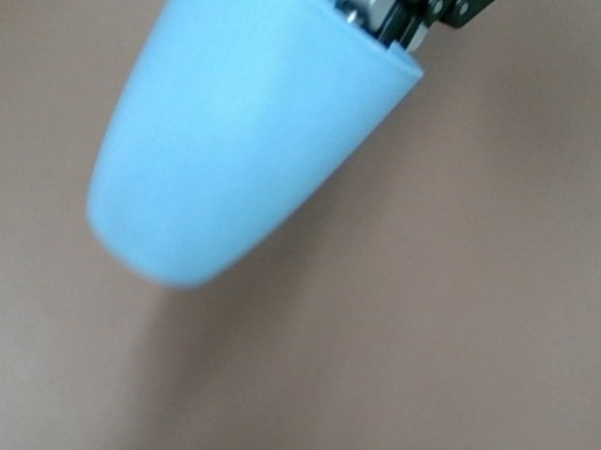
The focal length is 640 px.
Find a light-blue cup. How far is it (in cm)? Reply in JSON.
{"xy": [256, 89], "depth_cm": 24.0}
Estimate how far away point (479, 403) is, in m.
0.548
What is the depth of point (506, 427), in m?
0.550
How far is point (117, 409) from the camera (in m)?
0.460
